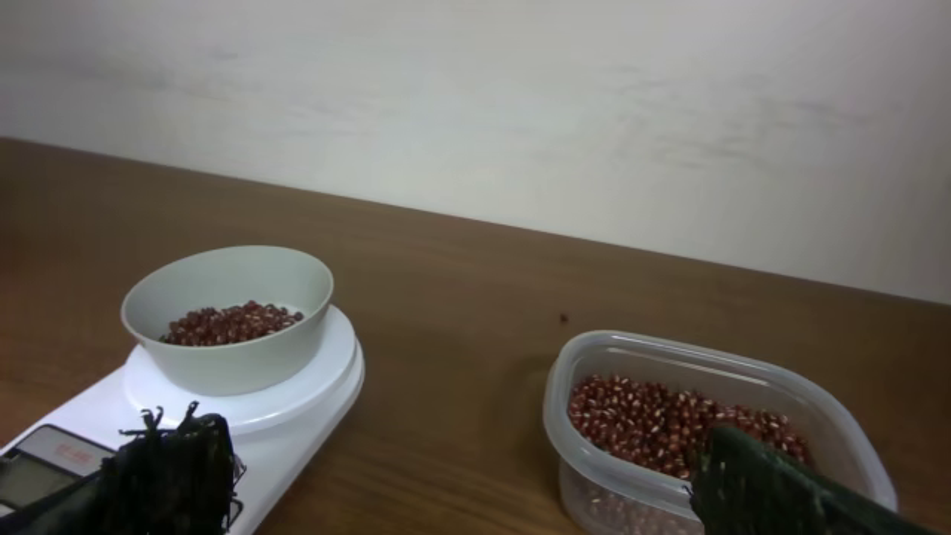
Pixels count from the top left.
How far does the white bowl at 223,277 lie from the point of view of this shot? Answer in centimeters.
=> 34.5
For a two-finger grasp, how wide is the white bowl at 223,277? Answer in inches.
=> 4.3
